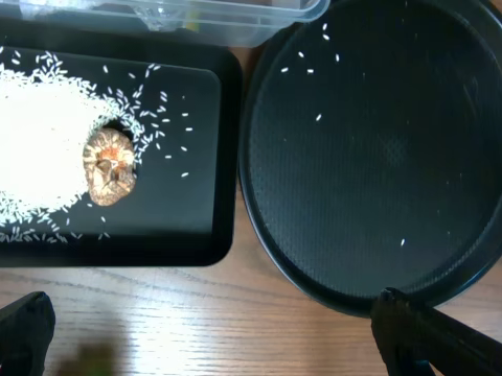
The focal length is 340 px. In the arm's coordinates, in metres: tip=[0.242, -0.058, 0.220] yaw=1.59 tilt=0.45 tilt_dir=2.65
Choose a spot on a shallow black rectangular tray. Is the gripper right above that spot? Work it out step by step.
Shallow black rectangular tray: at (167, 225)
Where the gripper would land: (156, 207)
Gap right in the picture ≈ 0.011 m
Gap up in the picture ≈ -0.018 m
Picture right, in the arm's axes = (cos(yaw), sin(yaw)) = (cos(1.59), sin(1.59)) = (-0.019, 1.000)
Picture up, in the arm's axes = (-sin(yaw), cos(yaw)) = (-1.000, -0.019)
Move = gap right × picture right + gap up × picture up = 0.011 × (-0.019, 1.000) + (-0.018) × (-1.000, -0.019) = (0.018, 0.011) m
Goal = tip + move = (0.242, -0.058) + (0.018, 0.011) = (0.260, -0.047) m
Distance to move = √(0.018² + 0.011²) = 0.021 m
Lined up (within 0.02 m)? 0.021 ≥ 0.02, so no
